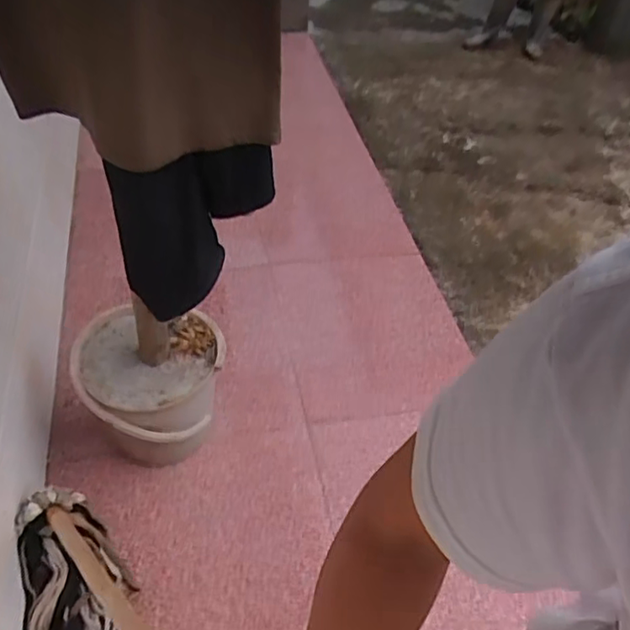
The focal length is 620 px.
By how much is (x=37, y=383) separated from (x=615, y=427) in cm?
135.7

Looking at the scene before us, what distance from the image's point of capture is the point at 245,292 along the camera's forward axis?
5.734 feet

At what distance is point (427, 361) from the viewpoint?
1705 millimetres

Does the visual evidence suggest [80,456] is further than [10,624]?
Yes

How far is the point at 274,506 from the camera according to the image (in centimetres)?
130.9

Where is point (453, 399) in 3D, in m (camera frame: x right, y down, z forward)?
(0.067, 0.041, 0.299)

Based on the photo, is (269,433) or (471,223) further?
(471,223)

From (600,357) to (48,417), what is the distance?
1.402m

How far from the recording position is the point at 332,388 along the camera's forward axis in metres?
1.585

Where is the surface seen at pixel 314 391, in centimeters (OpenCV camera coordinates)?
(-0.2, 19.3, 155.7)

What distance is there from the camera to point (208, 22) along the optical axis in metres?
0.624

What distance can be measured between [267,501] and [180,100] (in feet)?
2.759

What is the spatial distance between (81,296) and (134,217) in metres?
0.808

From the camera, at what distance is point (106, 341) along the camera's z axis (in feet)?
4.345

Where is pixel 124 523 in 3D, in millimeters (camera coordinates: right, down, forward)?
(-390, 428, 1275)

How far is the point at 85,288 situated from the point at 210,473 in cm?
67.6

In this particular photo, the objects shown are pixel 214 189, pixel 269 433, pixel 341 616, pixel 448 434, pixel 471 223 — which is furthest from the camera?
pixel 471 223

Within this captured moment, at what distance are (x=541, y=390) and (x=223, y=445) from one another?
1.263 m

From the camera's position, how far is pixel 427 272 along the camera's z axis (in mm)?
2080

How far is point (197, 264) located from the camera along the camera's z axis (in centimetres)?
106.3

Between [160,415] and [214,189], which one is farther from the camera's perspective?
[160,415]

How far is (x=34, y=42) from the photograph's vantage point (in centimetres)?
79.9

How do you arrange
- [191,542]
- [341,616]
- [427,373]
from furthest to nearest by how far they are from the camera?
[427,373]
[191,542]
[341,616]
